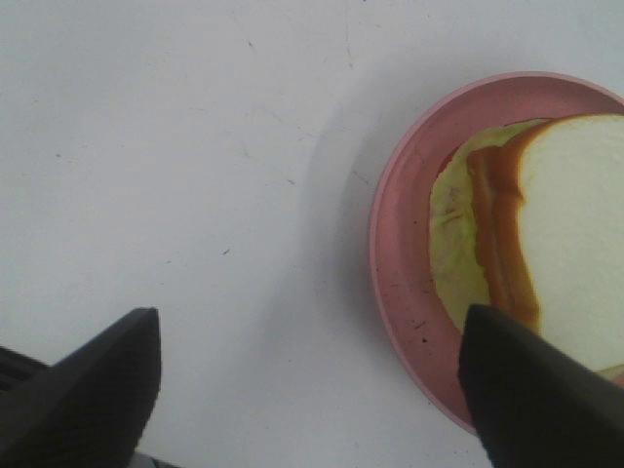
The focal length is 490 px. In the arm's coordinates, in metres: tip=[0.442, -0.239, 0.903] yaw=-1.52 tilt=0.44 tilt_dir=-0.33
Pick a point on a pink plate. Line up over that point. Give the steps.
Pink plate: at (425, 338)
Where the gripper would land: (257, 281)
Gap right in the picture: about 0.095 m
Gap up in the picture: about -0.033 m
Picture right, in the arm's axes = (cos(yaw), sin(yaw)) = (cos(-1.52), sin(-1.52)) = (0.051, -0.999)
Picture up, in the arm's axes = (-sin(yaw), cos(yaw)) = (0.999, 0.051)
Move = gap right * picture right + gap up * picture up = 0.095 * (0.051, -0.999) + (-0.033) * (0.999, 0.051) = (-0.028, -0.097) m
Goal = tip + move = (0.442, -0.239) + (-0.028, -0.097) = (0.414, -0.336) m
Length of the move = sqrt((-0.028)^2 + (-0.097)^2) = 0.101 m
Lined up to begin with (within 0.02 m)? 0.101 >= 0.02, so no
